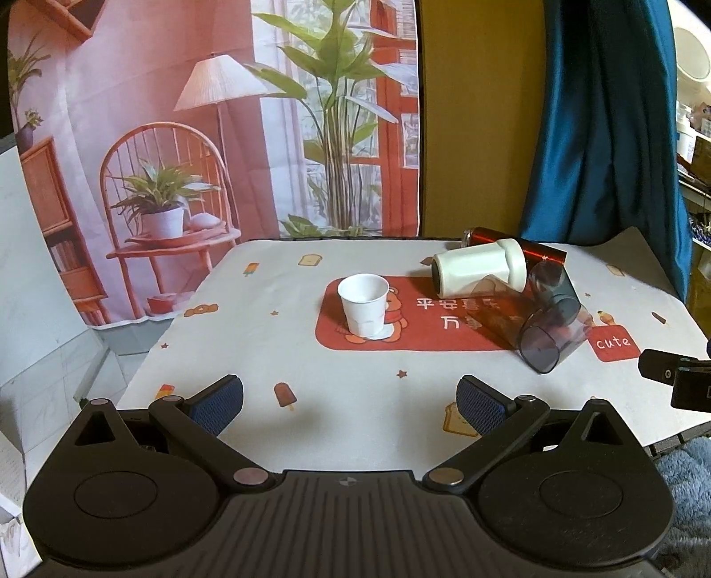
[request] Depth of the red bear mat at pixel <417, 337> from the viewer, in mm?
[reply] 431 millimetres
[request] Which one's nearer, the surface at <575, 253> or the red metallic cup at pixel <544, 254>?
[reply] The red metallic cup at pixel <544, 254>
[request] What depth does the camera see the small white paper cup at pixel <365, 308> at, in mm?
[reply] 404 millimetres
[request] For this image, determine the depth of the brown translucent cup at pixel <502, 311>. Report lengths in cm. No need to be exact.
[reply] 39 centimetres
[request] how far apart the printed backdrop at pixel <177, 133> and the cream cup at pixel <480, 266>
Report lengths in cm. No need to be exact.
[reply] 75 centimetres
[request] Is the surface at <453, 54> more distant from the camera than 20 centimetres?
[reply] Yes
